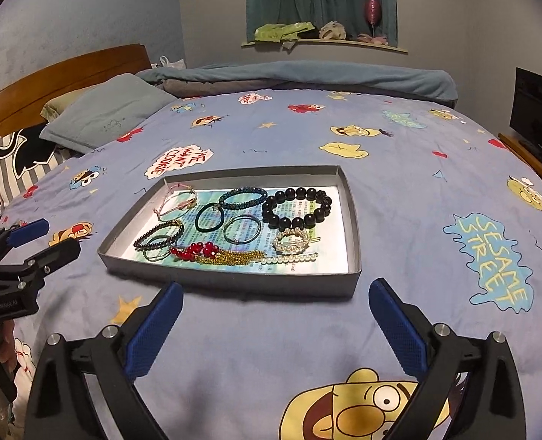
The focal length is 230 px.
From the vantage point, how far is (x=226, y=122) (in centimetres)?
67.9

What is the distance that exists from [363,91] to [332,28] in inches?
59.85

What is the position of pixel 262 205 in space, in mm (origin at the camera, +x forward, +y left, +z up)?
(304, 11, 19)

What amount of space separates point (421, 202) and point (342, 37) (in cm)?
235.3

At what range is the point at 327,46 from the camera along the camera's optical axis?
5.595 ft

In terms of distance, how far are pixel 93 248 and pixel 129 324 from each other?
0.304 metres

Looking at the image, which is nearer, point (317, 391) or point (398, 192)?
point (317, 391)

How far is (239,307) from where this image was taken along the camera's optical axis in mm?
199

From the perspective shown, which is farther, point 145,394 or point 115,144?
point 115,144

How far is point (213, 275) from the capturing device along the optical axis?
196 millimetres

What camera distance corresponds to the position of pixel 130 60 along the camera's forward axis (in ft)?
3.899

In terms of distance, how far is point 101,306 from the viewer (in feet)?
0.677

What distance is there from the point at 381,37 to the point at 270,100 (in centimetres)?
187.7

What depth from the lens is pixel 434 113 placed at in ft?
2.222

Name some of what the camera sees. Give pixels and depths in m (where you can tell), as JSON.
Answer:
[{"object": "black bead bracelet", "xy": [297, 207]}, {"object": "pearl hair clip", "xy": [290, 241], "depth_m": 0.257}, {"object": "wooden headboard", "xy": [50, 81]}, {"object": "teal braided bracelet", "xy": [243, 197]}, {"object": "shallow grey tray", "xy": [239, 279], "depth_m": 0.192}, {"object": "blue cartoon-print cover", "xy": [409, 198], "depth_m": 0.294}]

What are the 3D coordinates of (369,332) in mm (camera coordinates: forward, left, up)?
(158, -78, -90)

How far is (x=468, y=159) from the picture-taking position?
382 millimetres

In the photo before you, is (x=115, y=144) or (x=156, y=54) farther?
(x=156, y=54)
